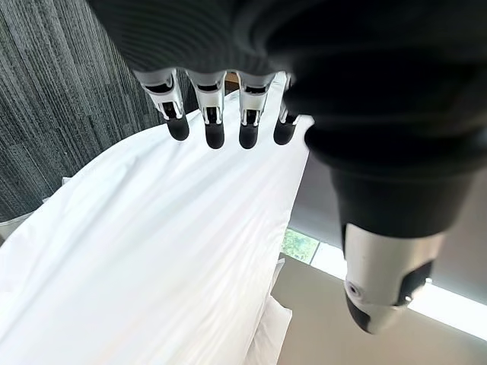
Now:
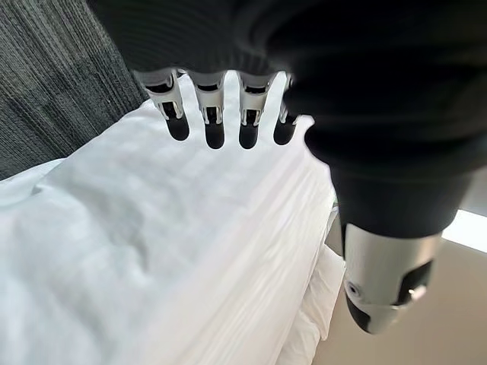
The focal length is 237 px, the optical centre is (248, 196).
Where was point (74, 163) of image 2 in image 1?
[18, 236]
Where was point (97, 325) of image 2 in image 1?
out of view
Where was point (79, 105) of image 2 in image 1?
[32, 155]
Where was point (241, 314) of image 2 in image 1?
out of view
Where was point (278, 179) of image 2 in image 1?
[216, 256]
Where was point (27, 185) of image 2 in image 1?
out of view
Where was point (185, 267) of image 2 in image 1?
[113, 349]
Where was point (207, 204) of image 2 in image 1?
[145, 284]
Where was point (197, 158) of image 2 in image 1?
[142, 237]
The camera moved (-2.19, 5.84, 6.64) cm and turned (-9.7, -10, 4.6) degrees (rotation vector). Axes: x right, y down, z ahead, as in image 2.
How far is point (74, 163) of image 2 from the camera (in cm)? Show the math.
Match in image 1: (18, 236)
Lens distortion: small
Without the rotation = (18, 236) rotated by (9.7, 10, -4.6) degrees = (92, 207)
Shift in y = 207 − 163 = 44 px
Pixels from centre = 207 − 196 = 11 px
Depth = (focal length × move down − pixels from centre × move ahead) ÷ shift = (237 × 5.84 − 11 × 6.64) ÷ 44 = (1384.08 − 73.04) ÷ 44 = 1311.04 ÷ 44 = 29.8 cm
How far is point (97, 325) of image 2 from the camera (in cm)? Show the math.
Match in image 1: out of view, so can't triangulate
Depth by eye ≈ 20.5 cm
